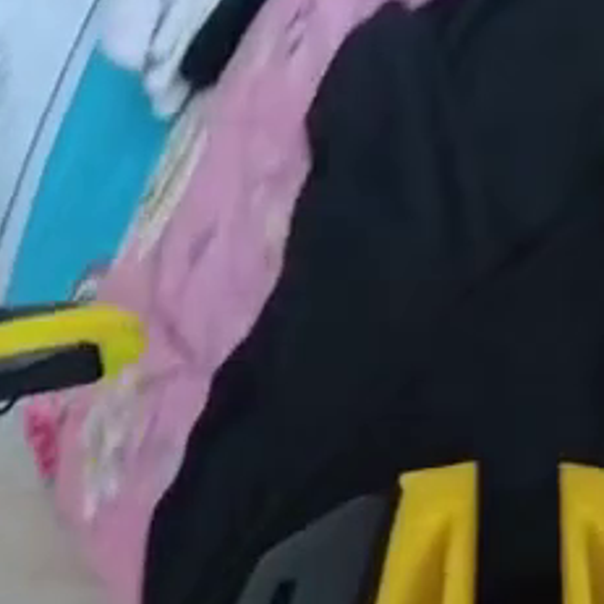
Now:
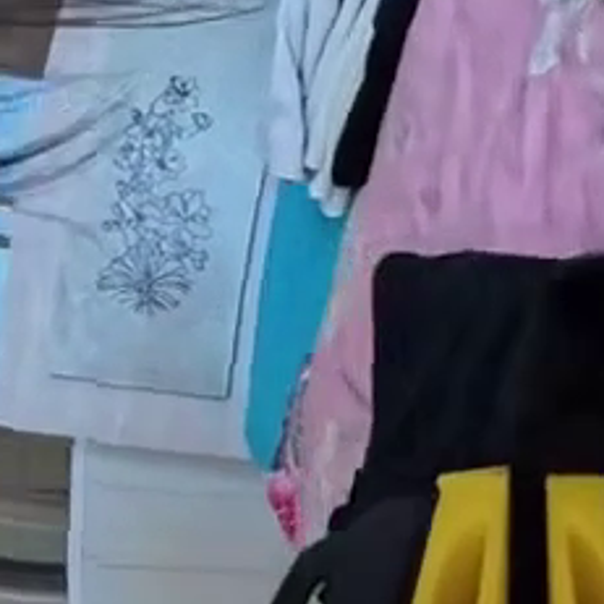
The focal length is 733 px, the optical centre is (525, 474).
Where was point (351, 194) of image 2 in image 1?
[192, 94]
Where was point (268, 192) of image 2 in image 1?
[75, 63]
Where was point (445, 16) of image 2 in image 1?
out of view
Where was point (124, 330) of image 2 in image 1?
out of view
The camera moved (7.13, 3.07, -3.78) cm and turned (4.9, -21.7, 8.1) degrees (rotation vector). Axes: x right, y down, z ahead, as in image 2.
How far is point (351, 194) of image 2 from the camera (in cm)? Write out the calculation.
In image 1: (192, 94)
Lens distortion: too large to triangulate
Depth by eye ≈ 70.1 cm
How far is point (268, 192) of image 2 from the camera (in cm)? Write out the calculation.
In image 1: (75, 63)
Lens distortion: too large to triangulate
Depth by eye ≈ 105.6 cm
